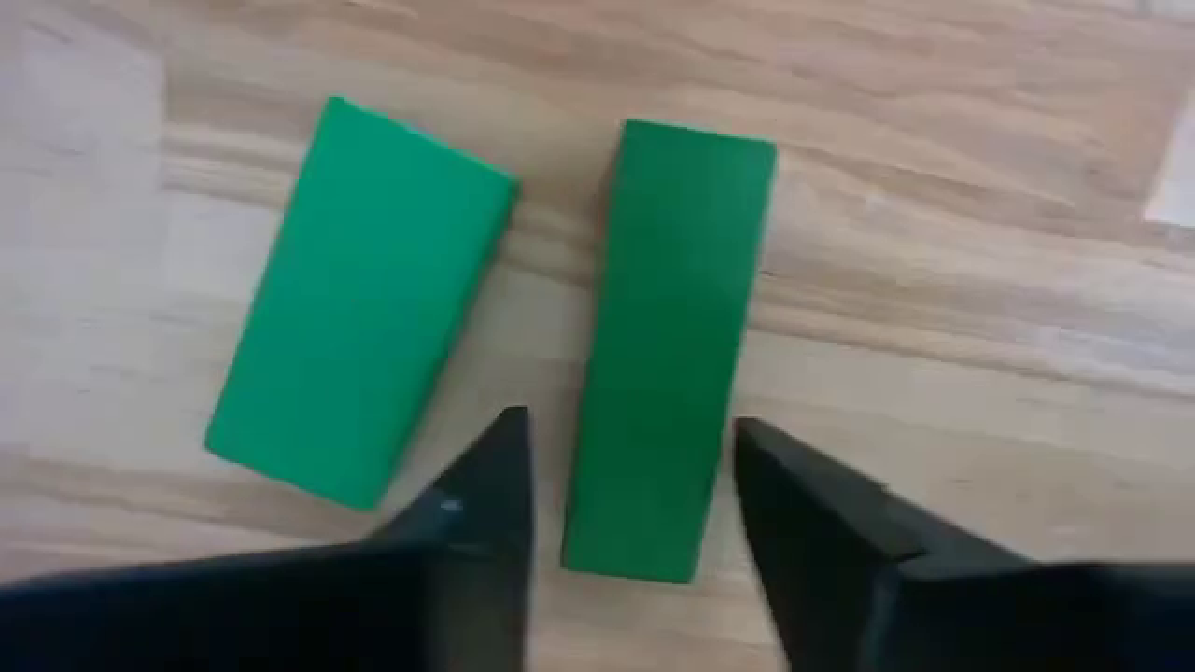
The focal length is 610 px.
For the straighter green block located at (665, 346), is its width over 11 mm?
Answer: Yes
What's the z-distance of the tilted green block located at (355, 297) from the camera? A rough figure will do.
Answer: 91 mm
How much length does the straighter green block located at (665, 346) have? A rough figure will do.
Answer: 71 mm
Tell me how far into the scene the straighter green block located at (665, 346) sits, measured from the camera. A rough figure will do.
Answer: 93 mm
